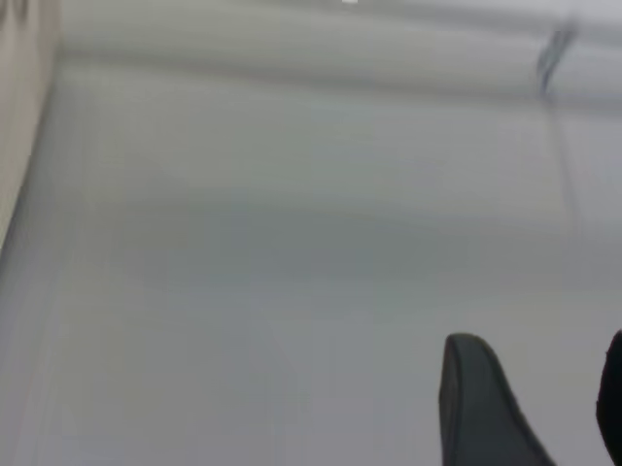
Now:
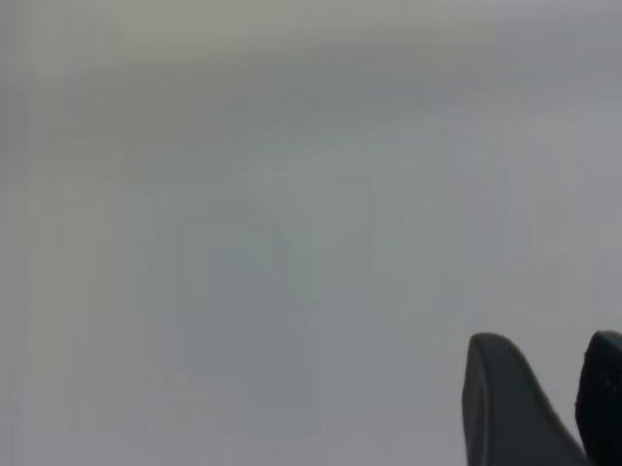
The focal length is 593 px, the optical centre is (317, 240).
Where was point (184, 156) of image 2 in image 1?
[211, 269]
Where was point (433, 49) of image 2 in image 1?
[421, 221]
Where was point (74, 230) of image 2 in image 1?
[109, 313]
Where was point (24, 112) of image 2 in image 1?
[89, 213]
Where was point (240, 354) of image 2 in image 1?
[228, 441]
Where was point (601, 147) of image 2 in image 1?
[545, 319]
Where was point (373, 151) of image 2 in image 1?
[364, 291]
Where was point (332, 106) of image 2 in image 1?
[336, 249]
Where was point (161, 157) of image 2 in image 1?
[192, 266]
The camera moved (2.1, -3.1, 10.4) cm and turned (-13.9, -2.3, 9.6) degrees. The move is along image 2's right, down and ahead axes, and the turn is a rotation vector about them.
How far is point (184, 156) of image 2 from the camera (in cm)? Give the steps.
Same point in image 1: (211, 269)
Lens distortion: small
Corrected for the turn = (211, 269) rotated by (13.9, 2.3, -9.6) degrees = (228, 140)
Parallax in x = 228 − 184 = 44 px
Pixels from centre = 228 − 317 = -89 px
Depth = (focal length × move right − pixels from centre × move ahead) ÷ parallax = (593 × 2.1 − (-89) × 10.4) ÷ 44 = (1245.3 − (-925.6)) ÷ 44 = 2170.9 ÷ 44 = 49.3 cm
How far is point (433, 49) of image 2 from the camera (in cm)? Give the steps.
Same point in image 1: (421, 221)
Lens distortion: small
Corrected for the turn = (421, 221) rotated by (13.9, 2.3, -9.6) degrees = (433, 52)
Parallax in y = 52 − 49 = 3 px, too small to triangulate
Depth by eye ≈ 54.0 cm
